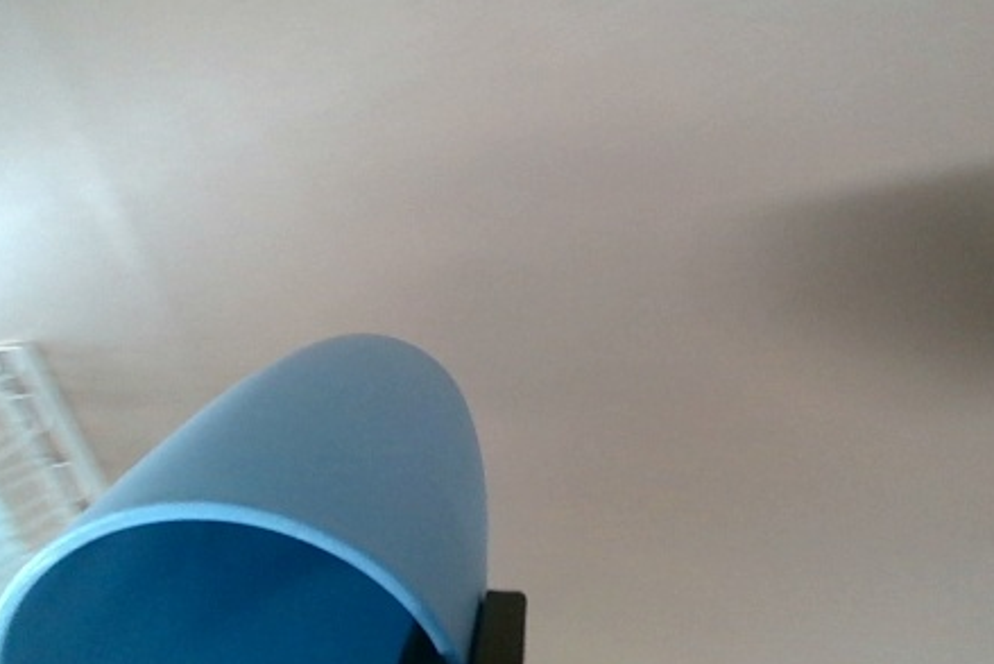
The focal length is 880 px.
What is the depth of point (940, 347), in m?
0.323
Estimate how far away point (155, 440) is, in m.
0.822
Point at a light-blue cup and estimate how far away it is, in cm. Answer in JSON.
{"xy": [261, 569], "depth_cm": 20.3}
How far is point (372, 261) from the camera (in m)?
0.504
